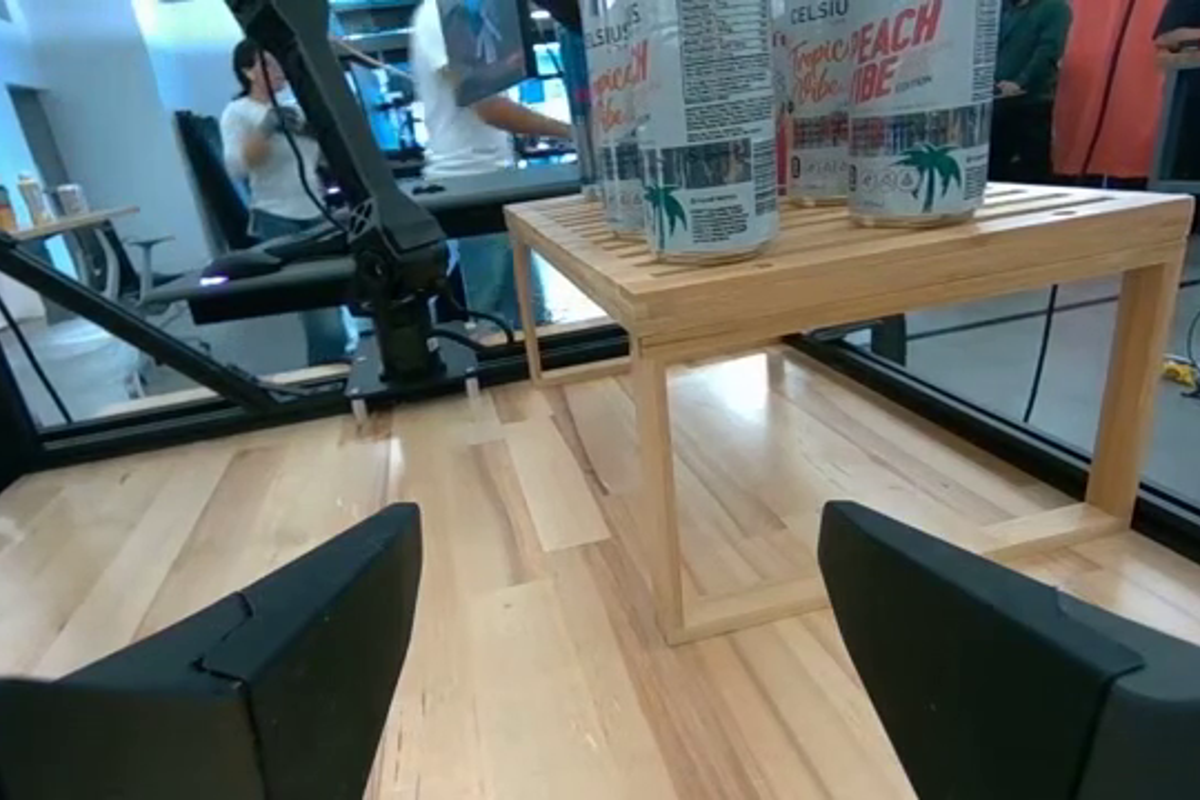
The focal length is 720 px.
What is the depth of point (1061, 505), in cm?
39.2
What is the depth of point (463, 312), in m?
0.793
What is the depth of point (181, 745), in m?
0.050
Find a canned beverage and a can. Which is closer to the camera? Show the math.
Canned beverage: at (830, 36), depth ≈ 36.4 cm
Can: at (925, 41), depth ≈ 28.4 cm
Comparison: 28.4 < 36.4
Answer: can
